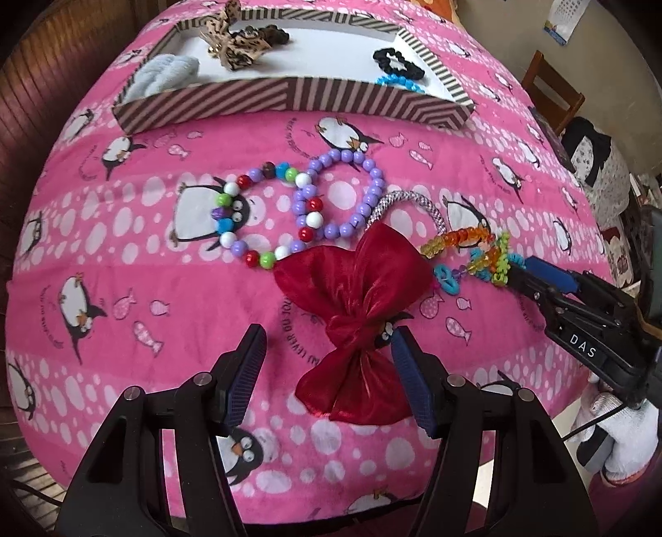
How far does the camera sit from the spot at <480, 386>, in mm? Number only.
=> 138
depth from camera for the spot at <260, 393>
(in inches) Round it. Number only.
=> 5
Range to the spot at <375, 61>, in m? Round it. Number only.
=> 0.23
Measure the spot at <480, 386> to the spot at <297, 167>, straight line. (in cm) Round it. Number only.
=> 20
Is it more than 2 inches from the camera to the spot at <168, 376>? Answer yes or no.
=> yes
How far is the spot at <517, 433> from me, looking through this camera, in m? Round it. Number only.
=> 0.05
